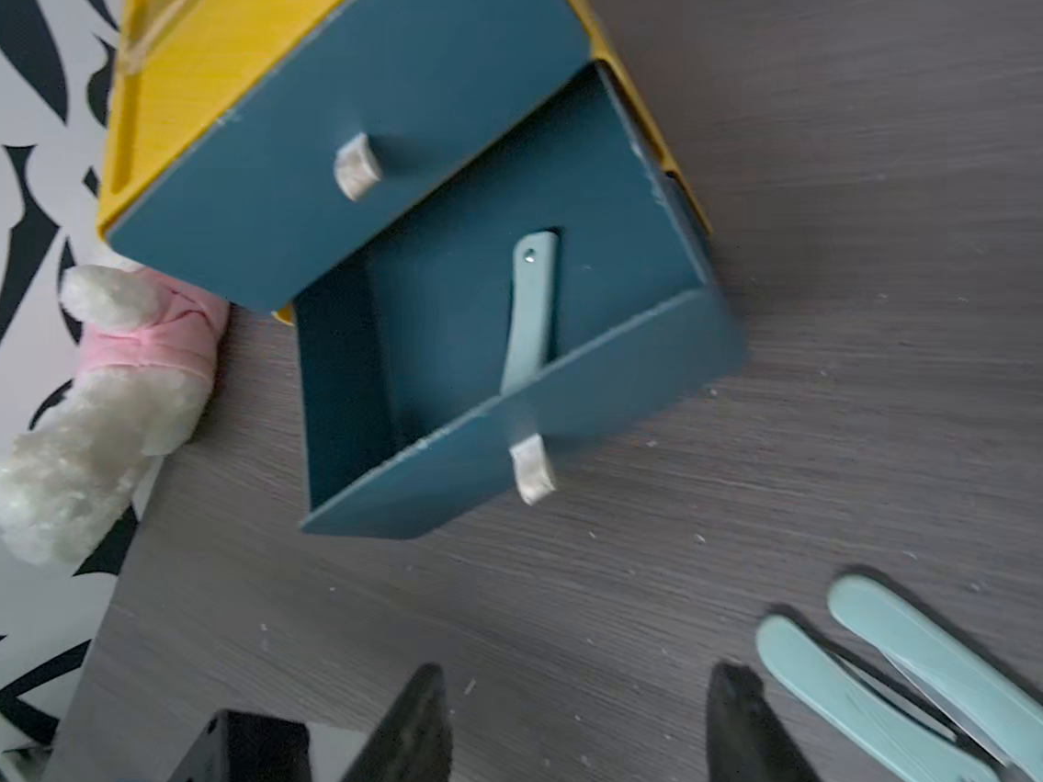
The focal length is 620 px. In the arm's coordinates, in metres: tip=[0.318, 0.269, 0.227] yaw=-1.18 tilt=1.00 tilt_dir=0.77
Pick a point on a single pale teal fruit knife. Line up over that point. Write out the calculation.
Single pale teal fruit knife: at (530, 311)
Going straight down, the gripper lands at: (851, 667)
Gap right in the image ≈ -0.102 m
Gap up in the image ≈ 0.139 m
Image right, in the arm's axes = (cos(yaw), sin(yaw)) = (cos(-1.18), sin(-1.18)) = (0.381, -0.925)
Image up, in the arm's axes = (-sin(yaw), cos(yaw)) = (0.925, 0.381)
Move = gap right · image right + gap up · image up = -0.102 · (0.381, -0.925) + 0.139 · (0.925, 0.381) = (0.090, 0.147) m
Target = tip + move = (0.318, 0.269) + (0.090, 0.147) = (0.408, 0.416) m
Length of the move = √(0.090² + 0.147²) = 0.172 m
Already lined up (within 0.02 m)? 0.172 ≥ 0.02, so no
